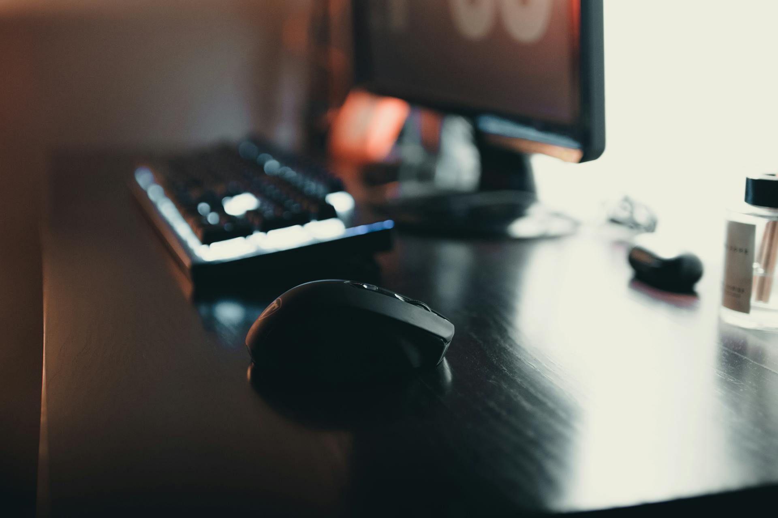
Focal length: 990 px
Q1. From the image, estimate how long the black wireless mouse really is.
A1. About 11.0 cm

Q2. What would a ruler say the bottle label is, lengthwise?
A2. About 5.3 cm

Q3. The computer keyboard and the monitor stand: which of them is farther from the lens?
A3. The monitor stand

